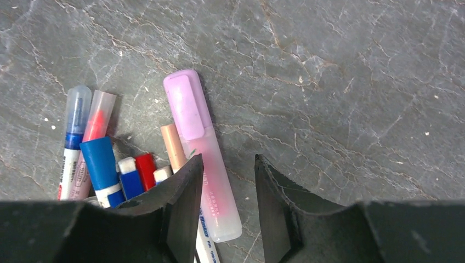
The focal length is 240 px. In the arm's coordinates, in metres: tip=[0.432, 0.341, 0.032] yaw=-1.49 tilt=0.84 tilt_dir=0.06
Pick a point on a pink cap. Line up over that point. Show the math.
Pink cap: at (181, 82)
Where the gripper would land: (228, 154)
Offset right in the picture ~ -0.029 m
Offset up in the picture ~ 0.049 m
Picture right, in the arm's axes = (cos(yaw), sin(yaw)) = (cos(-1.49), sin(-1.49)) = (0.081, -0.997)
Picture up, in the arm's axes = (-sin(yaw), cos(yaw)) = (0.997, 0.081)
Move = offset right * picture right + offset up * picture up = -0.029 * (0.081, -0.997) + 0.049 * (0.997, 0.081) = (0.047, 0.033) m
New position = tip + move = (0.432, 0.341) + (0.047, 0.033) = (0.479, 0.374) m
Length of the move = sqrt(0.047**2 + 0.033**2) = 0.057 m
Lined up already (within 0.02 m)? 0.057 >= 0.02, so no
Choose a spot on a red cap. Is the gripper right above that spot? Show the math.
Red cap: at (144, 160)
Where the gripper would land: (228, 154)
Offset right in the picture ~ -0.057 m
Offset up in the picture ~ -0.002 m
Picture right, in the arm's axes = (cos(yaw), sin(yaw)) = (cos(-1.49), sin(-1.49)) = (0.081, -0.997)
Picture up, in the arm's axes = (-sin(yaw), cos(yaw)) = (0.997, 0.081)
Move = offset right * picture right + offset up * picture up = -0.057 * (0.081, -0.997) + (-0.002) * (0.997, 0.081) = (-0.007, 0.057) m
New position = tip + move = (0.432, 0.341) + (-0.007, 0.057) = (0.425, 0.398) m
Length of the move = sqrt((-0.007)**2 + 0.057**2) = 0.057 m
Lined up (within 0.02 m)? 0.057 >= 0.02, so no
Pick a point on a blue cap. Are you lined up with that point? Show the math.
Blue cap: at (96, 148)
Where the gripper would land: (228, 154)
Offset right in the picture ~ -0.081 m
Offset up in the picture ~ 0.009 m
Picture right, in the arm's axes = (cos(yaw), sin(yaw)) = (cos(-1.49), sin(-1.49)) = (0.081, -0.997)
Picture up, in the arm's axes = (-sin(yaw), cos(yaw)) = (0.997, 0.081)
Move = offset right * picture right + offset up * picture up = -0.081 * (0.081, -0.997) + 0.009 * (0.997, 0.081) = (0.002, 0.081) m
New position = tip + move = (0.432, 0.341) + (0.002, 0.081) = (0.434, 0.422) m
Length of the move = sqrt(0.002**2 + 0.081**2) = 0.081 m
Lined up (within 0.02 m)? 0.081 >= 0.02, so no
